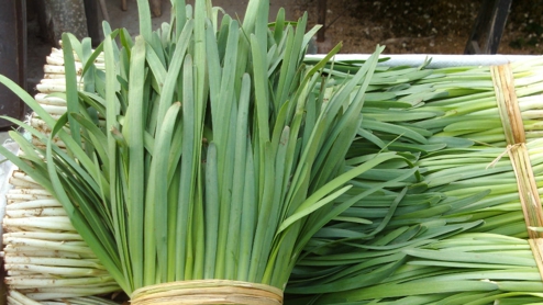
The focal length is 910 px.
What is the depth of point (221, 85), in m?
0.66
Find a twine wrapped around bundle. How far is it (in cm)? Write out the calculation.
Location: (206, 295)
Edge pixels: (131, 296), (281, 294)
Span in pixels = √((281 − 131)² + (296 − 294)²) = 150 px
True span ≈ 10.6 cm
Distance from the camera = focal length × true span ÷ span in pixels = 910 × 10.6 ÷ 150 = 64.3 cm
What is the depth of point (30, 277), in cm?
72.9
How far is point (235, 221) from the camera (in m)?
0.65
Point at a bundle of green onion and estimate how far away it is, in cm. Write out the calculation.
Location: (47, 247)
Edge pixels: (10, 178), (80, 295)
Span in pixels = √((80 − 10)² + (295 − 178)²) = 136 px
True span ≈ 10.9 cm
Distance from the camera = focal length × true span ÷ span in pixels = 910 × 10.9 ÷ 136 = 72.9 cm
